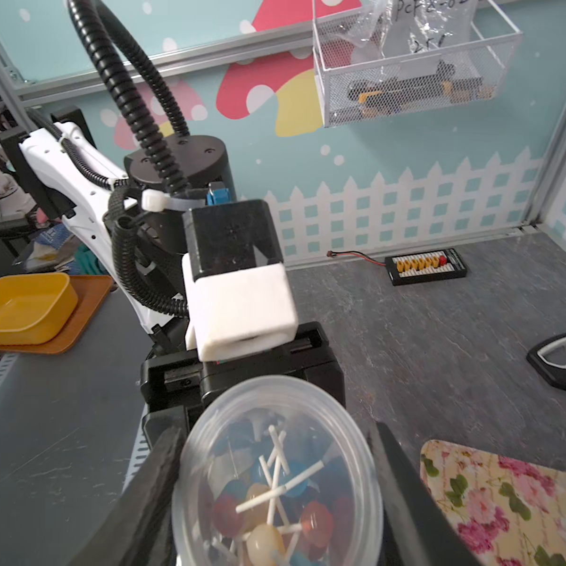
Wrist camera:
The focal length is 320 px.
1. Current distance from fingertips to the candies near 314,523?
Roughly 2.0 cm
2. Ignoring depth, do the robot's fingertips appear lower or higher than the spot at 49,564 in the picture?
Higher
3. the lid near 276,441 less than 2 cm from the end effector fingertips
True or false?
True
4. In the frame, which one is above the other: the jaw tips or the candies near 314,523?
The jaw tips
